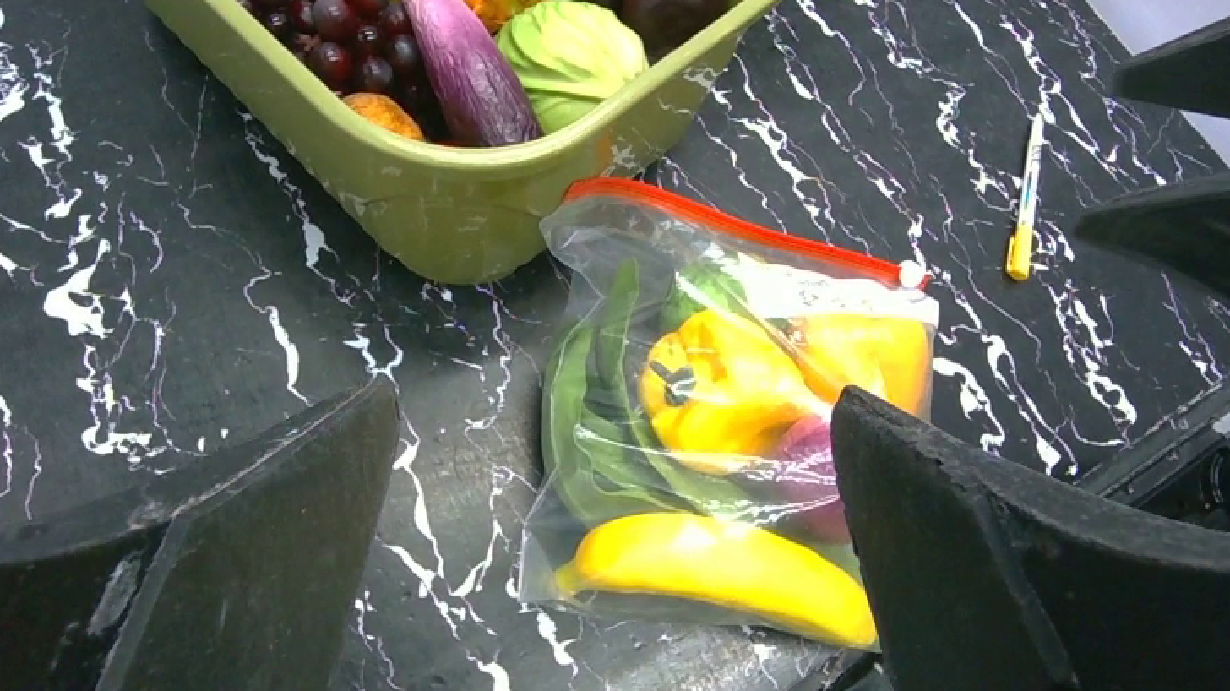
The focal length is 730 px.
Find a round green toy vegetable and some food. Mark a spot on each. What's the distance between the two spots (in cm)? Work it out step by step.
Round green toy vegetable: pixel (571, 48), depth ≈ 37.7 cm
Food: pixel (487, 107), depth ≈ 35.6 cm
Gap in the image plane ≈ 5.4 cm
Depth gap = 37.7 - 35.6 = 2.1 cm
Distance = √(gap in the image plane² + depth gap²) = √(5.4² + 2.1²) = 5.8 cm
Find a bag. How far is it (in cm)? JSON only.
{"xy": [735, 318], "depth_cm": 36.4}
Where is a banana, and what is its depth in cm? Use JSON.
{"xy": [725, 563], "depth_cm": 31.6}
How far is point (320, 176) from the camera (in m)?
0.393
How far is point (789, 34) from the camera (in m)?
0.581
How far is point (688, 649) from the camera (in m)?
0.387
